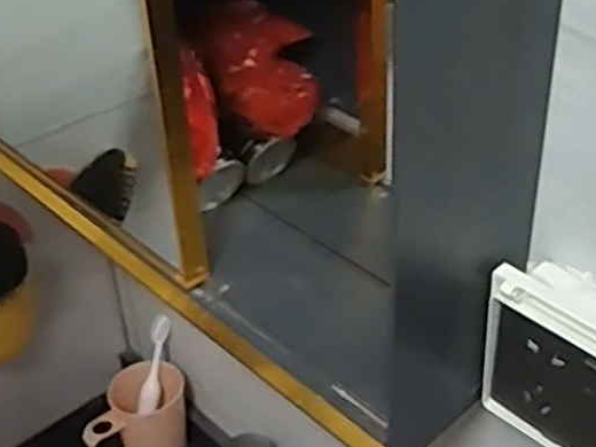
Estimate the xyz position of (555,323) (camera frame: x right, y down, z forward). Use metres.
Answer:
(0.136, 0.053, 0.430)

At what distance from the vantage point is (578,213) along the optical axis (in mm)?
457

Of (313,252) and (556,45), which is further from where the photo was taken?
(313,252)

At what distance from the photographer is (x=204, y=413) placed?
0.970 metres

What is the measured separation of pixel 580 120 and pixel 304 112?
300 mm

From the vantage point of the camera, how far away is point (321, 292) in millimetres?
582

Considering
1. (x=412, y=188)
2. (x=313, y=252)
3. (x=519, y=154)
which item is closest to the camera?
(x=412, y=188)

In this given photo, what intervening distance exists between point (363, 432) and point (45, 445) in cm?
64.3

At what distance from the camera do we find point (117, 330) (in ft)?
3.543

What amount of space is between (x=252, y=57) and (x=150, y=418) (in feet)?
1.556

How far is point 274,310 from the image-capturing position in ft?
1.942

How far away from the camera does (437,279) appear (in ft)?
1.408

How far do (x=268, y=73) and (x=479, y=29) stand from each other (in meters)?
0.326

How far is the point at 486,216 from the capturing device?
0.440 metres

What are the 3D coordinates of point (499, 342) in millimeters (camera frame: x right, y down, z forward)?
(118, 70, 482)

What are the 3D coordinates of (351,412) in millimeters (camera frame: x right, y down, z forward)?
(34, 115, 517)

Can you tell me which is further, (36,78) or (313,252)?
(36,78)

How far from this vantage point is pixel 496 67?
0.375m

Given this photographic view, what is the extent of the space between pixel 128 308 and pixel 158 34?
631mm

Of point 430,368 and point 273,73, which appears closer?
point 430,368

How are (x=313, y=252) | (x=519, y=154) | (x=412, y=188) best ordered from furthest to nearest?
1. (x=313, y=252)
2. (x=519, y=154)
3. (x=412, y=188)

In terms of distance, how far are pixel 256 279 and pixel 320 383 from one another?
0.106 metres

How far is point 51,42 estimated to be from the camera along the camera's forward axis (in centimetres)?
85.0
